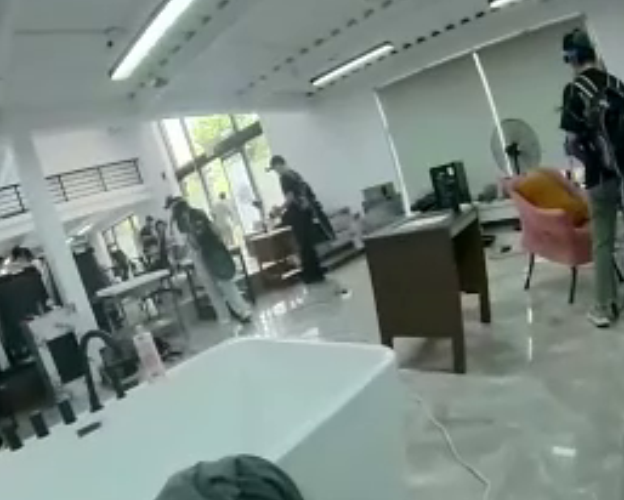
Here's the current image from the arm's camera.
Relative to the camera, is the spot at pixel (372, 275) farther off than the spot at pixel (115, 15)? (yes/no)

no

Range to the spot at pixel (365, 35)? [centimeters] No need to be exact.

467

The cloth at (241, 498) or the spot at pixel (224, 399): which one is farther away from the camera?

spot at pixel (224, 399)

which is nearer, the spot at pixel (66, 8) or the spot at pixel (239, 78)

spot at pixel (66, 8)

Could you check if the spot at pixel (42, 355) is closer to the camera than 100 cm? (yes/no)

no

